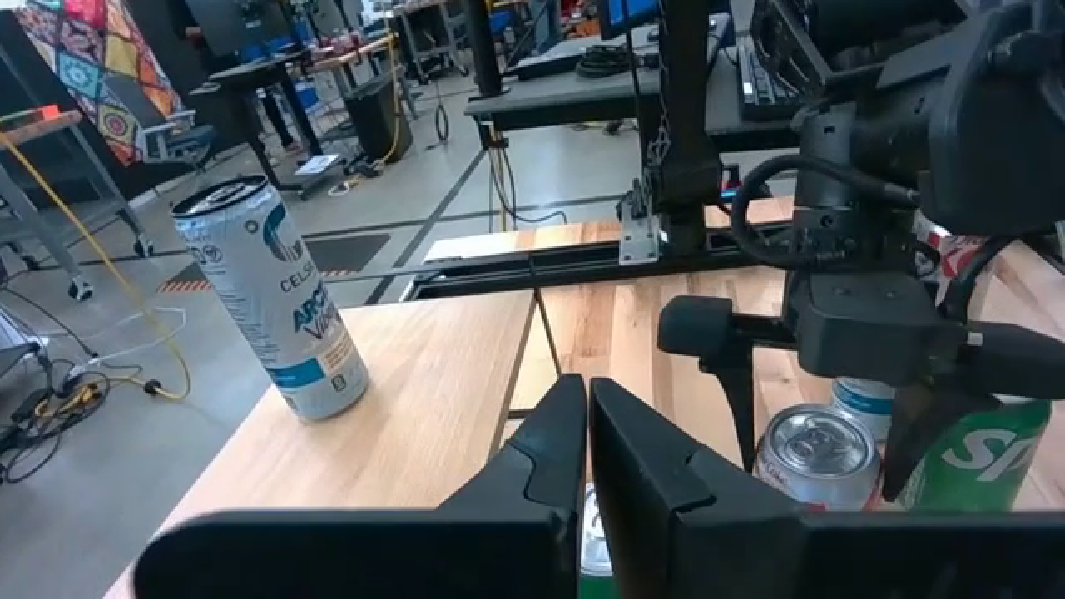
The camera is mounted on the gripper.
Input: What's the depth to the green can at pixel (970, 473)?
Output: approximately 31.8 centimetres
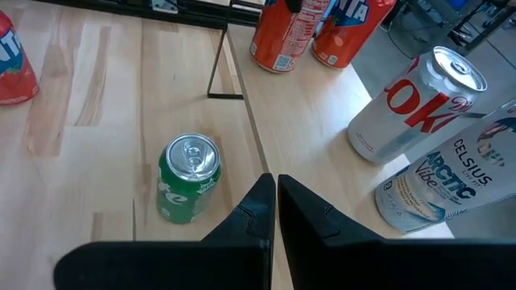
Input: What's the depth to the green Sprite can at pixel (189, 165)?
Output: approximately 25.2 centimetres
